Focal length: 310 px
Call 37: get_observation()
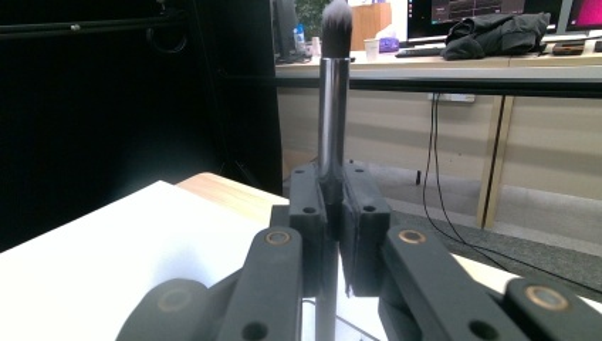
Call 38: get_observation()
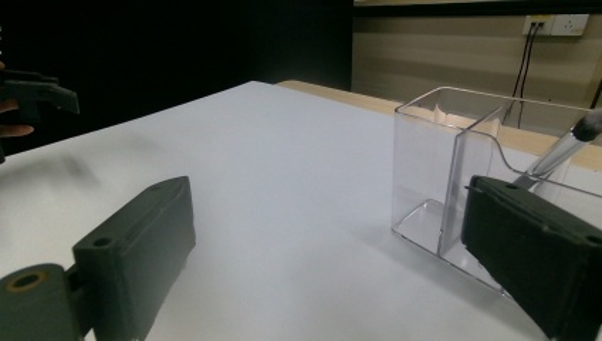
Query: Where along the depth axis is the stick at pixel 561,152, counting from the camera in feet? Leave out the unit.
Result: 0.4
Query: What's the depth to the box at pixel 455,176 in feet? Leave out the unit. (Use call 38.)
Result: 0.6
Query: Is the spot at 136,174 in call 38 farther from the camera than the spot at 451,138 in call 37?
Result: no
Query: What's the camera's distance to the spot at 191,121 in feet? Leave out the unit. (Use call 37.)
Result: 5.2
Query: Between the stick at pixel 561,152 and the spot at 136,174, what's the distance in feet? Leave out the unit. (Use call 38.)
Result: 1.3
